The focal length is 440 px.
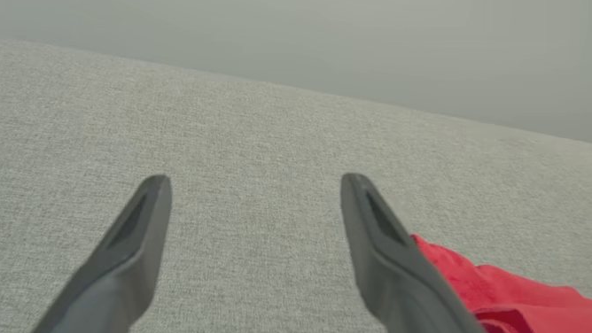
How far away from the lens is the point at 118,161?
268 mm

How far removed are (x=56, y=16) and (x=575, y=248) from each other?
678 millimetres

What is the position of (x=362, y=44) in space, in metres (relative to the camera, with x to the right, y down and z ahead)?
(0.100, -0.184, 0.664)

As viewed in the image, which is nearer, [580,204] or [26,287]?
[26,287]

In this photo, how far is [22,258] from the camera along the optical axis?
0.197 m

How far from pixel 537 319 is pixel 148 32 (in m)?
0.597

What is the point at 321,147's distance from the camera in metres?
0.351

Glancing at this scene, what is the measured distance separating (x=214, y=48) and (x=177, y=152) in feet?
1.306

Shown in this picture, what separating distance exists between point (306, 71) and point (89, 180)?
19.10 inches

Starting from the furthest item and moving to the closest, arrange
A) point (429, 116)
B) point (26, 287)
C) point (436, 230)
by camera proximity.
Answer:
point (429, 116)
point (436, 230)
point (26, 287)

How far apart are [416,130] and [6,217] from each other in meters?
0.357

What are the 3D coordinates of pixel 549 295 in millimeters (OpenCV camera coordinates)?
(139, 71, 256)

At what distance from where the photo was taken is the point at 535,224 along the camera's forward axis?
351 millimetres

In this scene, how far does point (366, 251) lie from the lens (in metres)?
0.089

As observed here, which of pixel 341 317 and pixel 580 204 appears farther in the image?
pixel 580 204

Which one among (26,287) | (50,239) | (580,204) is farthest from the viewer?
(580,204)

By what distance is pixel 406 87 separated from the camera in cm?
71.4

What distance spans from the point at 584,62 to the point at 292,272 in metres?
0.682

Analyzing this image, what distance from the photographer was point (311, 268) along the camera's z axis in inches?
9.70

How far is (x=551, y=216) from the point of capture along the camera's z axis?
369 mm

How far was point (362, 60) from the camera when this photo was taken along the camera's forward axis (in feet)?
2.232

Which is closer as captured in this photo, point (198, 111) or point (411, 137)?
point (198, 111)

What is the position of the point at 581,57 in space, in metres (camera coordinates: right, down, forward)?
(0.433, -0.168, 0.705)
